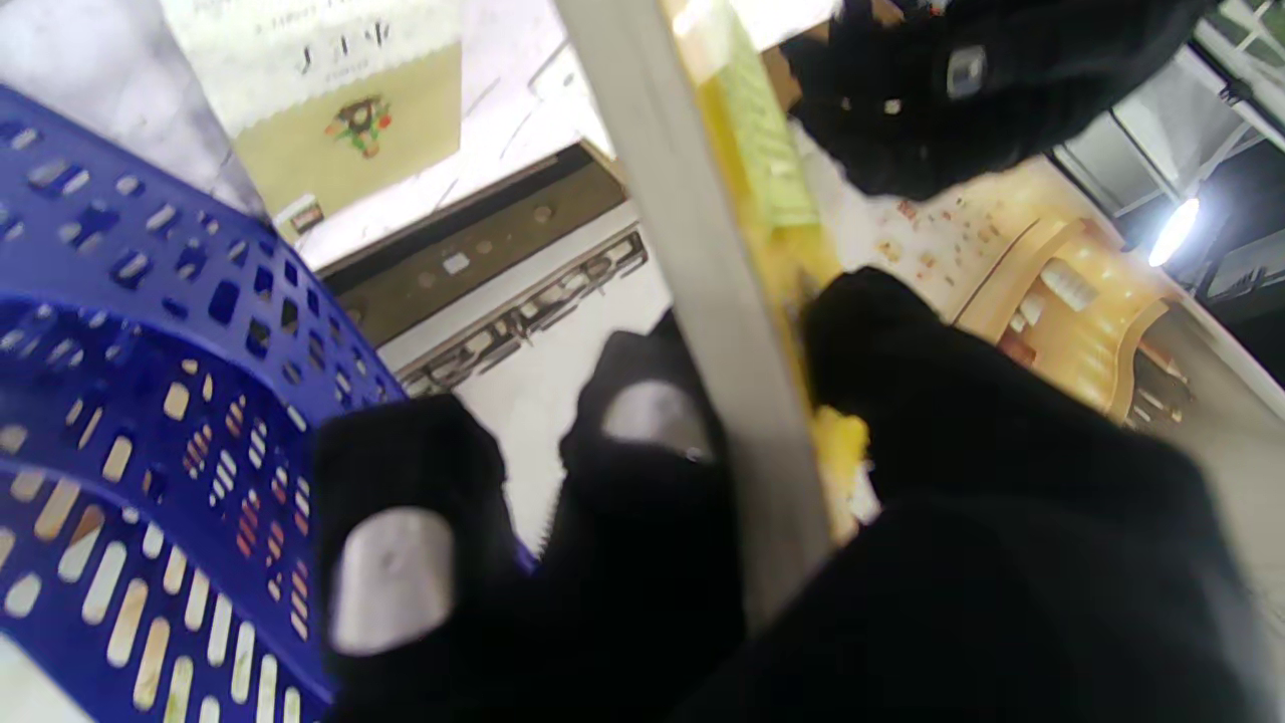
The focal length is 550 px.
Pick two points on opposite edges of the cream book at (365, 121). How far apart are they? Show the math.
True span ≈ 14.3 cm
Endpoints: (219, 121), (459, 121)
Span in pixels = 459 − 219 = 240 px
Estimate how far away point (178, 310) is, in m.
0.19
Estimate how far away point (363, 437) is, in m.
0.08
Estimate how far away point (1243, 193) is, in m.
2.14
